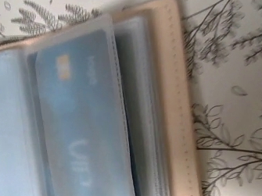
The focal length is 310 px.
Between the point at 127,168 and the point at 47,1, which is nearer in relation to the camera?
the point at 127,168

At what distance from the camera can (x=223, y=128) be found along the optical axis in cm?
12.0

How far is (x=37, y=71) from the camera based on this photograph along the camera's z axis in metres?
0.148

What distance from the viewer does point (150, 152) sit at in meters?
0.127

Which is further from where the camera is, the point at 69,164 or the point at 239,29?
the point at 69,164

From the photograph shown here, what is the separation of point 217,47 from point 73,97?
0.065 m

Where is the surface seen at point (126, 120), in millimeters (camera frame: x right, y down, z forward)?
(-2, 9, 126)

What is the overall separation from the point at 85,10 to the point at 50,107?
0.160ft

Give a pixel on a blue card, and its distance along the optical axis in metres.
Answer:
(80,128), 0.138 metres

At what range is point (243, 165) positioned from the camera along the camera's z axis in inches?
4.61

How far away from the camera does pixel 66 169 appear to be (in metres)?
0.145

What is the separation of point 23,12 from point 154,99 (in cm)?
9.0

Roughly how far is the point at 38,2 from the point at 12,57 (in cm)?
3.2

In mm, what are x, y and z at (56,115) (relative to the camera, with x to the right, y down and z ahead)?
(-36, 8, 143)

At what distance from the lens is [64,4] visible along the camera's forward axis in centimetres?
15.0

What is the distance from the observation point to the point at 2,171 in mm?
168

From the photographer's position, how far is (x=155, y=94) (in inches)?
4.94
